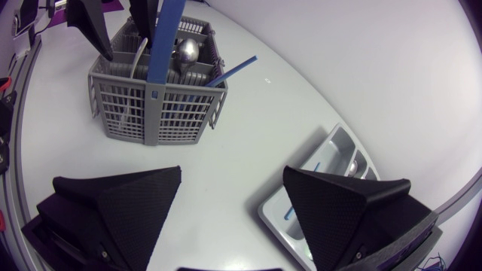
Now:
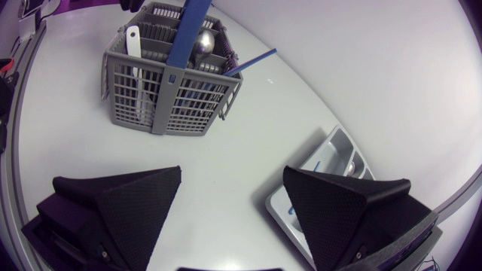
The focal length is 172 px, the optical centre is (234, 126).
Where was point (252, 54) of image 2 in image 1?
[249, 53]
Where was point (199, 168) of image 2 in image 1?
[192, 176]
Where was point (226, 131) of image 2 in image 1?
[219, 137]
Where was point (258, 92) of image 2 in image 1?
[255, 93]
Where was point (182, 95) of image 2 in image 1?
[168, 108]
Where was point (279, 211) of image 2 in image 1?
[272, 219]
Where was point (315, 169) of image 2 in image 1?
[316, 169]
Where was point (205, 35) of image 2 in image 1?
[189, 43]
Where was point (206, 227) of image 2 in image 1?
[199, 235]
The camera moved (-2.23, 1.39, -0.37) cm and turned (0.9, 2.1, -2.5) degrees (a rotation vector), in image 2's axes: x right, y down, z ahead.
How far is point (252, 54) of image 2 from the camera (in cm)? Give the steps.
Same point in image 1: (249, 53)
Lens distortion: too large to triangulate
Depth by eye ≈ 57.9 cm
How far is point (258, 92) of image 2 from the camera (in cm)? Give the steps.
Same point in image 1: (255, 93)
Lens distortion: small
With the camera's turn undone = (255, 93) rotated by (-0.9, -2.1, 2.5) degrees = (250, 97)
Parallax in x = 250 - 258 = -8 px, too small to triangulate
Depth by eye ≈ 42.6 cm
